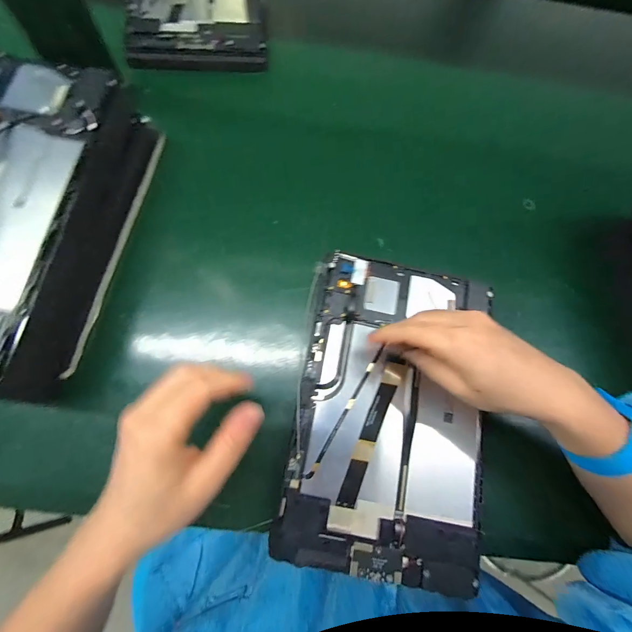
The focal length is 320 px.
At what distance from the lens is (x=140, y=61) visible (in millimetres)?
331

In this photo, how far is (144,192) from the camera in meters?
0.297

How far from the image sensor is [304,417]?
0.806 feet

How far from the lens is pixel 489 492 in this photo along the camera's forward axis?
0.249m

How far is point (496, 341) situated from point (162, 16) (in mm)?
482

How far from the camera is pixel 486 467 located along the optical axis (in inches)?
9.92

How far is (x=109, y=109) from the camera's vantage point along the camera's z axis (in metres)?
0.247

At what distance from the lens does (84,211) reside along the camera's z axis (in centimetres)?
23.2

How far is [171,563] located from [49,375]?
0.260m

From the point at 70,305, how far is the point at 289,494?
0.701ft

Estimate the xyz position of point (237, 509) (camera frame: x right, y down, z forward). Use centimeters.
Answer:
(-5.9, 14.5, 23.9)

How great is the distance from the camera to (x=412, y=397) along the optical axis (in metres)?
0.252

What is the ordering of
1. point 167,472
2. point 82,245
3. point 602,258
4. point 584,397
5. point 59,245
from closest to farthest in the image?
1. point 167,472
2. point 584,397
3. point 59,245
4. point 82,245
5. point 602,258

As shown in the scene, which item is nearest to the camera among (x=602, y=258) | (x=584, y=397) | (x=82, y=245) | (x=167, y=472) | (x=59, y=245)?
(x=167, y=472)

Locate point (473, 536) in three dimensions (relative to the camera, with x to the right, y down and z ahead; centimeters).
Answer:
(11.5, 16.1, 23.2)

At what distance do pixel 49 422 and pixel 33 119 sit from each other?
23.6cm

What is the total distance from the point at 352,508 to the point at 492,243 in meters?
0.426

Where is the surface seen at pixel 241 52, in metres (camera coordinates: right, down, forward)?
(-0.084, -0.298, 0.358)

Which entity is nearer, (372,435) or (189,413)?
(189,413)

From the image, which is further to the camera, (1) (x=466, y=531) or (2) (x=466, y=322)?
(1) (x=466, y=531)

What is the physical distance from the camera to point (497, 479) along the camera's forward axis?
0.249 meters

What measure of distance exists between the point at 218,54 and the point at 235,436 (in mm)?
402

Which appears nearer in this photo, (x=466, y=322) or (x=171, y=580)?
(x=466, y=322)
